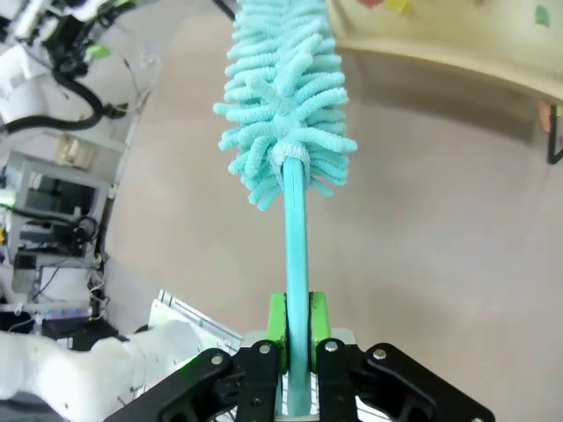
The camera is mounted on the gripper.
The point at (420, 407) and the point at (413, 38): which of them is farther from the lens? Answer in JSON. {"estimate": "point at (413, 38)"}
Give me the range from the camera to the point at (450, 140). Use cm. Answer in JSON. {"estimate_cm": 37.7}
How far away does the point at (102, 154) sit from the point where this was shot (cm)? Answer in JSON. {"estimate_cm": 210.8}
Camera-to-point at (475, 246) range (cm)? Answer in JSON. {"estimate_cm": 35.0}
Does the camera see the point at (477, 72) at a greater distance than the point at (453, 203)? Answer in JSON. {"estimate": false}
